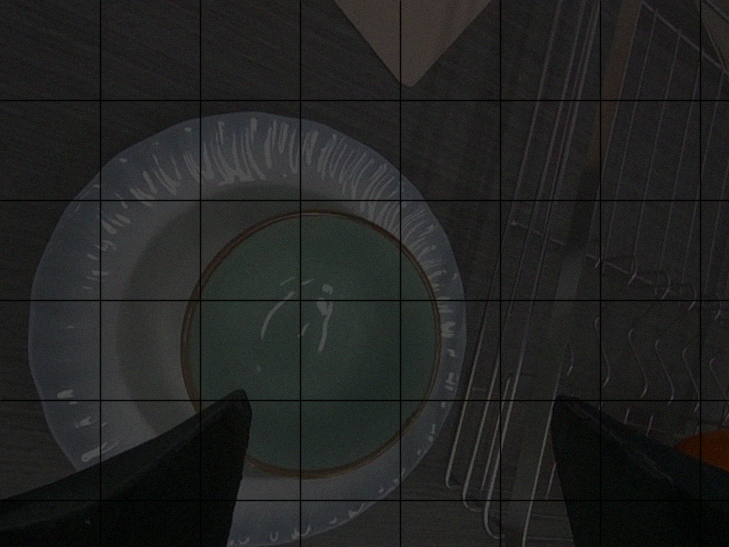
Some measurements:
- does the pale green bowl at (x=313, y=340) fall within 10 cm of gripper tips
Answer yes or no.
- no
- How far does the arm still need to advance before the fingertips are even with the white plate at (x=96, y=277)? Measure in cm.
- 8.4 cm
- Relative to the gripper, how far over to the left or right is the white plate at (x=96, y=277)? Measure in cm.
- left 13.0 cm
